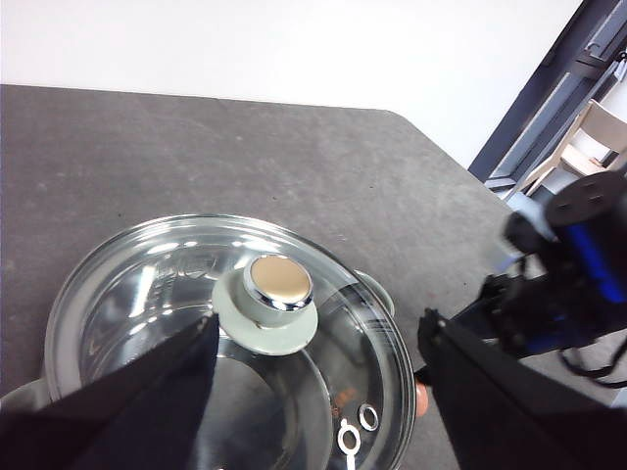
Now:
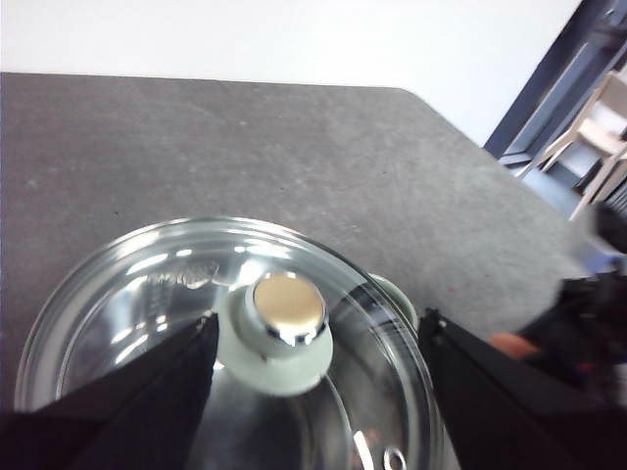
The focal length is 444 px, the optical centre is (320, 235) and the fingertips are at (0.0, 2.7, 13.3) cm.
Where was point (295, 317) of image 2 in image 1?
[285, 290]
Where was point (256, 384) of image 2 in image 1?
[252, 346]
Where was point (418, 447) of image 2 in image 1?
[392, 412]
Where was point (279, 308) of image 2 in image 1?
[273, 282]
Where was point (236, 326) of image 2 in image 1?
[235, 299]
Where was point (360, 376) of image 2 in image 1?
[341, 356]
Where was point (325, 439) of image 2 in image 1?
[307, 406]
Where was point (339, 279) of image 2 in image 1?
[326, 273]
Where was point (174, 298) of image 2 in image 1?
[177, 287]
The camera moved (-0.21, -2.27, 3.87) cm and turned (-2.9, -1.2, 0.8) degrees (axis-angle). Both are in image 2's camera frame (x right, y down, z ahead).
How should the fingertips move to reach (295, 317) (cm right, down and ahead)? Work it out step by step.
Match in image 1: (285, 290)
Lens distortion: small
Without the rotation = (285, 290) rotated by (2.9, 1.2, -0.8) degrees = (295, 268)
Disparity in y = 268 - 317 = -49 px
Pixels from centre = 268 - 235 = 33 px
Depth = (focal length * move down - pixels from centre * move ahead) / disparity = (444 * (-2.27) - 33 * 3.87) / (-49) = (-1007.88 - 127.71) / (-49) = -1135.59 / (-49) = 23.2 cm
Right of the camera = (x - centre x) * depth / focal length = (295 - 320) * 23.2 / 444 = -1.3 cm
Down from the camera = (y - centre y) * depth / focal length = (317 - 235) * 23.2 / 444 = 4.3 cm
Offset = (right, down, depth) - fingertips = (-1.3, 4.3, 23.2) - (0.0, 2.7, 13.3) = (-1.3, 1.6, 9.9) cm
Is that point where the fingertips would close? no
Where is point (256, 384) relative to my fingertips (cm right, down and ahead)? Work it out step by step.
Match in image 1: (252, 346)
Lens distortion: small
Without the rotation = (252, 346) rotated by (2.9, 1.2, -0.8) degrees = (264, 323)
Disparity in y = 323 - 384 = -61 px
Pixels from centre = 323 - 235 = 88 px
Depth = (focal length * move down - pixels from centre * move ahead) / disparity = (444 * (-2.27) - 88 * 3.87) / (-61) = (-1007.88 - 340.56) / (-61) = -1348.44 / (-61) = 22.1 cm
Right of the camera = (x - centre x) * depth / focal length = (256 - 320) * 22.1 / 444 = -3.2 cm
Down from the camera = (y - centre y) * depth / focal length = (384 - 235) * 22.1 / 444 = 7.4 cm
Offset = (right, down, depth) - fingertips = (-3.2, 7.4, 22.1) - (0.0, 2.7, 13.3) = (-3.2, 4.7, 8.8) cm
Is that point where the fingertips would close? no
